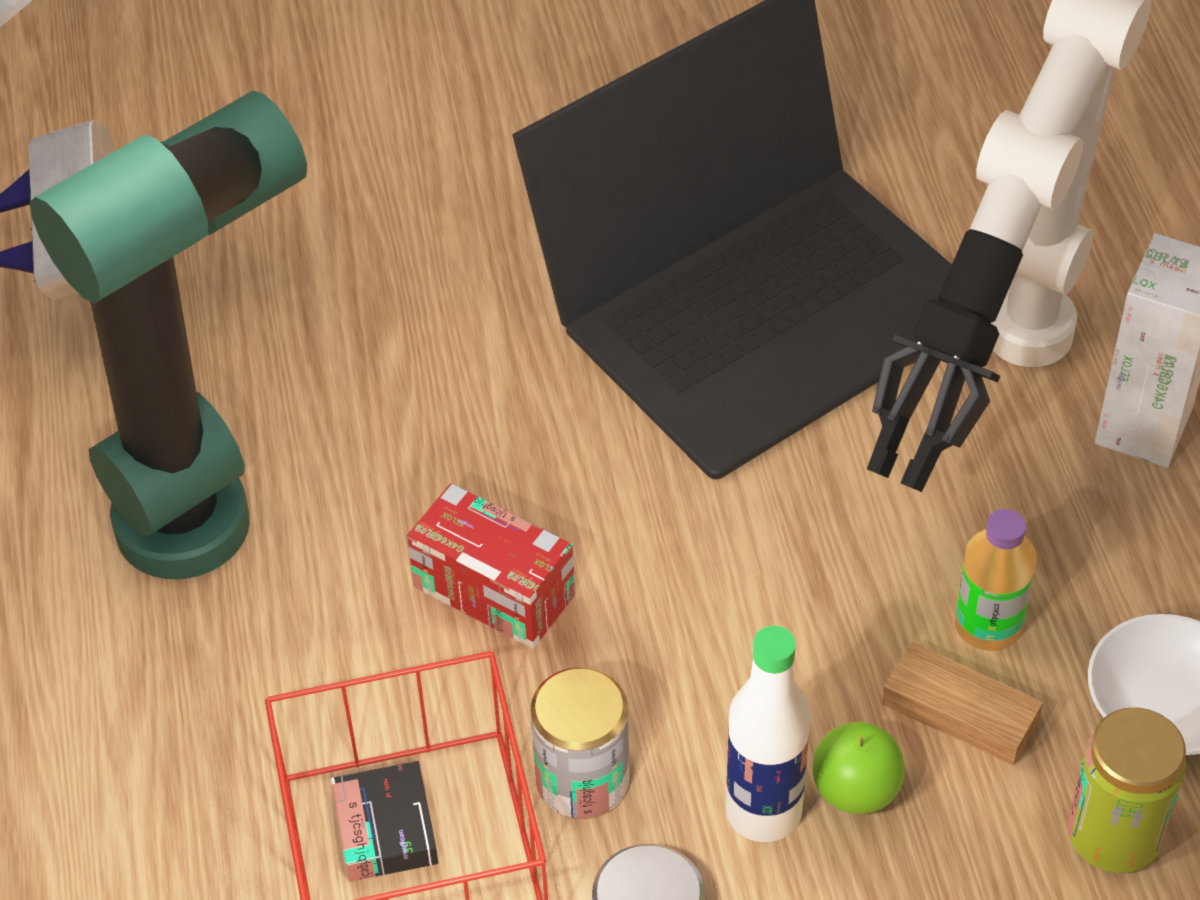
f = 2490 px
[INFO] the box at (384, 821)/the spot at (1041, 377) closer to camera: The box at (384, 821).
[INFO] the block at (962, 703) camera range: 2.0 meters.
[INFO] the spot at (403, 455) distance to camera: 2.2 meters.
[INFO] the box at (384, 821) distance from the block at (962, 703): 0.5 meters.
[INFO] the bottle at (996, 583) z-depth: 2.0 meters.
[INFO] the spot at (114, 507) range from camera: 2.1 meters.
